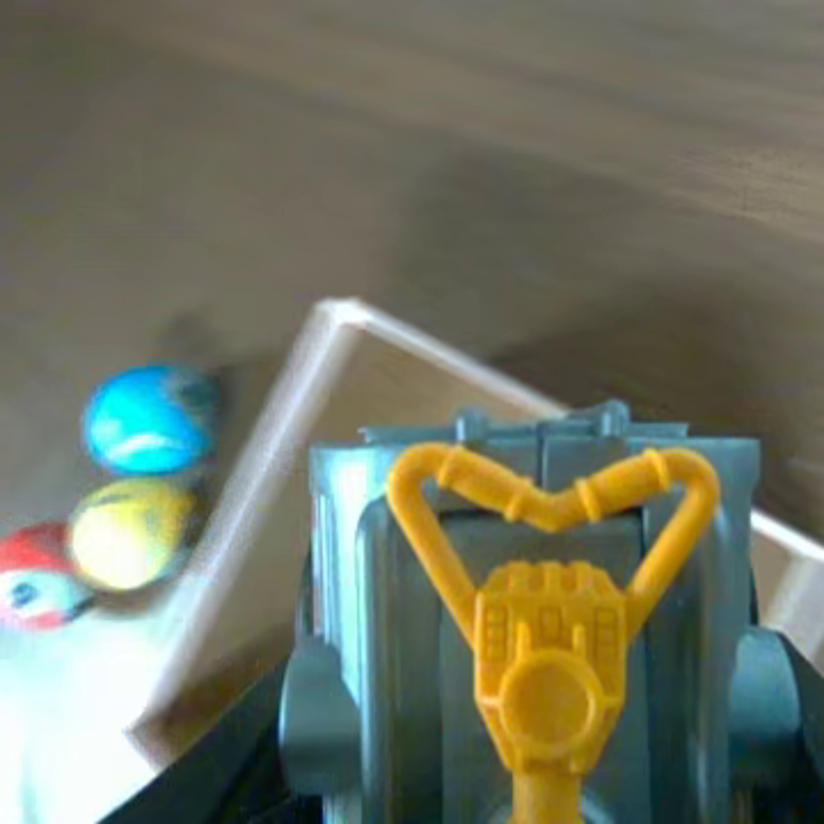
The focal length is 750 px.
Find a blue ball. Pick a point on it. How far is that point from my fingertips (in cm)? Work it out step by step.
Where the fingertips would meet: at (504, 682), depth: about 9.5 cm
Blue ball: at (149, 422), depth: about 38.4 cm
Ahead = object depth - fingertip depth = 38.4 - 9.5 = 28.9 cm
Right of the fingertips: about -18.5 cm
Down from the fingertips: about -2.8 cm
Total distance = sqrt(ahead^2 + right^2 + down^2) = sqrt(28.9^2 + (-18.5)^2 + (-2.8)^2) = 34.4 cm
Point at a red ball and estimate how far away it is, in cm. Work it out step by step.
Position in the image: (33, 591)
Edges: (11, 533), (48, 627)
Span in pixels = sqrt((48 - 11)^2 + (627 - 533)^2) = 101 px
Actual span: about 5.6 cm
Depth = focal length * actual span / span in pixels = 750 * 5.6 / 101 = 41.6 cm
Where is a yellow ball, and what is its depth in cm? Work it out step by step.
Position in the image: (129, 523)
Edges: (131, 479), (131, 589)
Span in pixels = 589 - 479 = 110 px
Actual span: about 5.7 cm
Depth = focal length * actual span / span in pixels = 750 * 5.7 / 110 = 38.9 cm
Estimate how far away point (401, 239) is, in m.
0.400
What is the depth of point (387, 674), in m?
0.068
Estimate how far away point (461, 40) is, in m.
0.410
